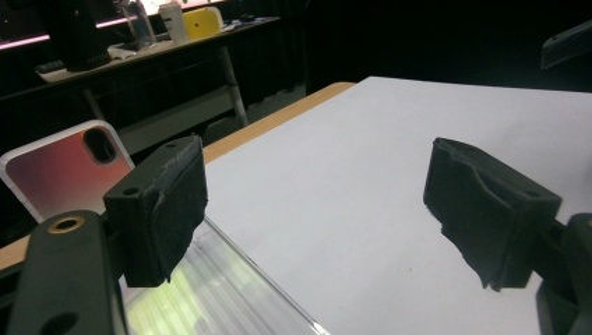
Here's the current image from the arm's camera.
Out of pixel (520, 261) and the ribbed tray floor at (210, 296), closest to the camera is pixel (520, 261).
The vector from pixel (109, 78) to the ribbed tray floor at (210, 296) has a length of 97.5 cm.
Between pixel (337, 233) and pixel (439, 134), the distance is 23.3 cm.
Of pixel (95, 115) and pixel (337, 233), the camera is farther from pixel (95, 115).
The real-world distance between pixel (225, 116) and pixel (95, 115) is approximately 95.5 cm.
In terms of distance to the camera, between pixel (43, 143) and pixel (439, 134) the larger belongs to pixel (439, 134).
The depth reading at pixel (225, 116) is 220.9 cm.
